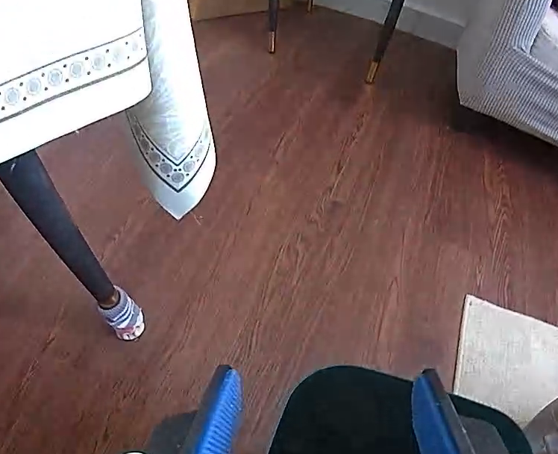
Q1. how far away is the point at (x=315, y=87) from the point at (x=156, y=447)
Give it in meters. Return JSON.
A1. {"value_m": 1.142}

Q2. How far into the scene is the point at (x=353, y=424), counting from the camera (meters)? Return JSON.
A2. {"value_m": 0.428}

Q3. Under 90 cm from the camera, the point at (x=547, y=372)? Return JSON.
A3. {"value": true}

